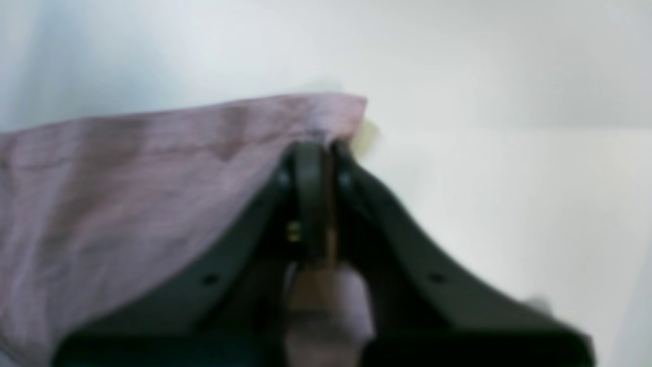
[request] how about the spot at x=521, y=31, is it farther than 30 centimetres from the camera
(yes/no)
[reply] No
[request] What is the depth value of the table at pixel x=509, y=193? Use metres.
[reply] 0.125 metres
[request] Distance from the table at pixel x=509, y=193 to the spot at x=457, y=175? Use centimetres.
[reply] 2.6 centimetres
